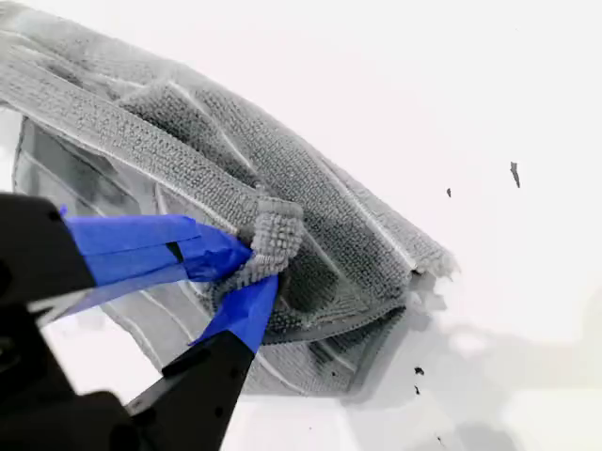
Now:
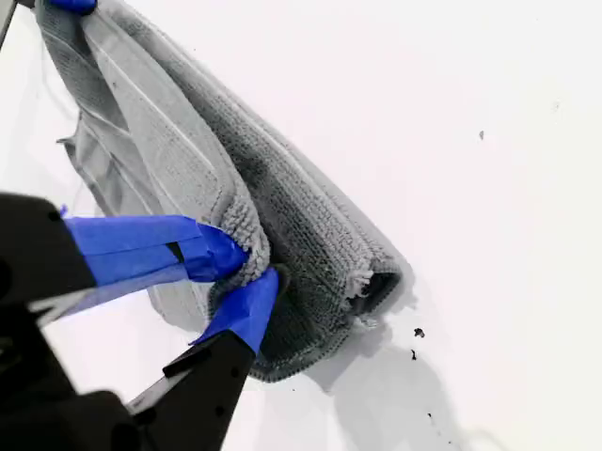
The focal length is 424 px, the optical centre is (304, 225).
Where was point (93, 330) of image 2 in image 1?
[114, 386]
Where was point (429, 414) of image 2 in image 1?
out of view
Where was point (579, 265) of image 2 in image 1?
out of view
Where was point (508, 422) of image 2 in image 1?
out of view
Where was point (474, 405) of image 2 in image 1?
out of view
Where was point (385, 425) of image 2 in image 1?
out of view
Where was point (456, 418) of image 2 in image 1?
out of view
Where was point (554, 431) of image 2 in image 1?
out of view
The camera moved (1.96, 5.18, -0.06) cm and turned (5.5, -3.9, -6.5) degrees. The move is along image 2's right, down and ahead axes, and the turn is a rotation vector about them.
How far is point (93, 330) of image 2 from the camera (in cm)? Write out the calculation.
Match in image 1: (114, 386)
Lens distortion: small
With the camera's turn undone = (114, 386) rotated by (-5.5, 3.9, 6.5) degrees = (122, 407)
Disparity in y = 407 - 330 = 77 px
Pixels from centre = 407 - 225 = 182 px
Depth = (focal length × move down - pixels from centre × move ahead) / disparity = (424 × 5.18 - 182 × (-0.06)) / 77 = (2196.32 - (-10.92)) / 77 = 2207.24 / 77 = 28.7 cm
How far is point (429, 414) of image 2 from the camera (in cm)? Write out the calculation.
Match in image 1: out of view, so can't triangulate
Estimated depth ≈ 15.2 cm
